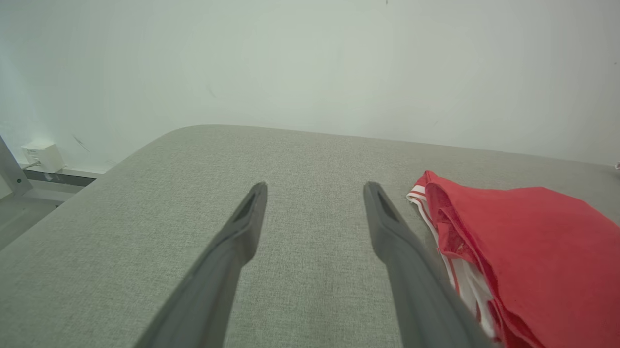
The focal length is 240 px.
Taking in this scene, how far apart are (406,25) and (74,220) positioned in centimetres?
66.2

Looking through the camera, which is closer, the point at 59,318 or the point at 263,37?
the point at 59,318

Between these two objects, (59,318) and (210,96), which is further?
(210,96)

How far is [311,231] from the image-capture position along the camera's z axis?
24.0 cm

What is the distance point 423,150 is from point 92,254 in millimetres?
466

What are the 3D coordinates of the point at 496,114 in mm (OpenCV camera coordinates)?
(476, -154, 598)

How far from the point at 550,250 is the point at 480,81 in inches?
20.14

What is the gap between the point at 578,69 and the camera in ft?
1.738

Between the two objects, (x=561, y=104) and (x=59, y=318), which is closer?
(x=59, y=318)

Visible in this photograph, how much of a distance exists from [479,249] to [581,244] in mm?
111

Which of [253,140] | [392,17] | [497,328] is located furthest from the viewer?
[392,17]

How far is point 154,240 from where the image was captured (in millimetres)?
228

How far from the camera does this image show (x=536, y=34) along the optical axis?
50.9 cm

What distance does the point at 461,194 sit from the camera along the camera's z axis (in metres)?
0.241

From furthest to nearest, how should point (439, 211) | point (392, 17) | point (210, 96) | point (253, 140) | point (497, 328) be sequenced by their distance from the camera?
1. point (210, 96)
2. point (392, 17)
3. point (253, 140)
4. point (439, 211)
5. point (497, 328)

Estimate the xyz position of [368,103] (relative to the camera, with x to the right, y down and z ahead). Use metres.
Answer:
(0.149, -0.179, 0.614)

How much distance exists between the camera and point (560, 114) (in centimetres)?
58.1

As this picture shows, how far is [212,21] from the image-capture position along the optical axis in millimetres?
554

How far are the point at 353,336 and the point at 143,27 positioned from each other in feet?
2.462

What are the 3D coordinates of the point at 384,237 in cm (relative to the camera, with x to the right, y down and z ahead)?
(2.6, 2.2, 8.3)

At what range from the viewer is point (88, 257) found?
20.8cm

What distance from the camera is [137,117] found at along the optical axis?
681 millimetres

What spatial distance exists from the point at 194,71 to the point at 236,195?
1.568 ft
